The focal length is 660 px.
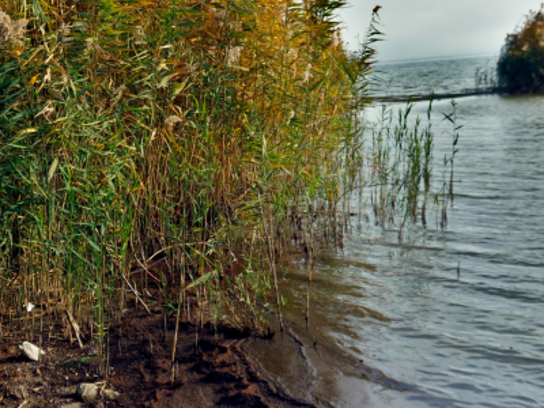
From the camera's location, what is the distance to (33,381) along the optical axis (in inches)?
171

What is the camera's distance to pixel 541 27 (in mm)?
28779

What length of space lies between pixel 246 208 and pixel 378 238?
4588 millimetres

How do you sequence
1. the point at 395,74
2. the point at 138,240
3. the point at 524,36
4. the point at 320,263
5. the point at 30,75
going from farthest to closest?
1. the point at 395,74
2. the point at 524,36
3. the point at 320,263
4. the point at 138,240
5. the point at 30,75

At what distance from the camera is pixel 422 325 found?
655cm

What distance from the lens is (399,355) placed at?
5844mm

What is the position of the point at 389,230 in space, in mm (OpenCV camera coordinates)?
(1629, 363, 10086)

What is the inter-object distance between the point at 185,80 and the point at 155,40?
393 millimetres

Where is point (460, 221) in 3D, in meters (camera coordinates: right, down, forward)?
(2.75, 0.23, 10.72)

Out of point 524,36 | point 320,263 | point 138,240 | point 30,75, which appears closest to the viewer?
point 30,75

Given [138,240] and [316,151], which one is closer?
[138,240]

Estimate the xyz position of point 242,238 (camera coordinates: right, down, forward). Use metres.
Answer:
(-0.27, 0.30, 5.83)

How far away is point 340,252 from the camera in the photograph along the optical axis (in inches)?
342

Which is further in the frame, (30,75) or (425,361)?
(425,361)

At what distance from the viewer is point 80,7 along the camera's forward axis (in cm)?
491

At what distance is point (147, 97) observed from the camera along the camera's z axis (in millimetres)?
4799

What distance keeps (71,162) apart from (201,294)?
5.93 feet

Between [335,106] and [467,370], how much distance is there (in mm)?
3433

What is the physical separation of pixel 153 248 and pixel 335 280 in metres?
2.62

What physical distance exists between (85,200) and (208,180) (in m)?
1.05

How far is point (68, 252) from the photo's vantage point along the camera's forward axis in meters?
4.38

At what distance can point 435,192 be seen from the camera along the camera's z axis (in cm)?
1235

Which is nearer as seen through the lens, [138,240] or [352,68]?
[138,240]
